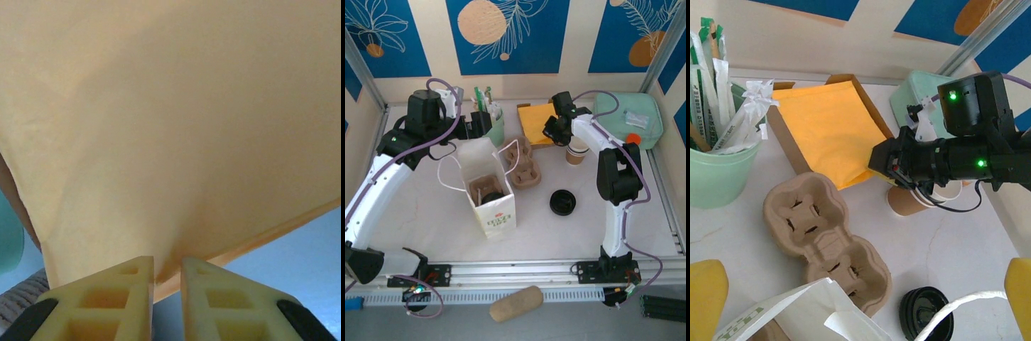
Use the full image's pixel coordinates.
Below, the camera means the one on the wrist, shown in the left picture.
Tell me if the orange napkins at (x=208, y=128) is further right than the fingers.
Yes.
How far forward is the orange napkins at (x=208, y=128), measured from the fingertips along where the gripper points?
0.041 m.
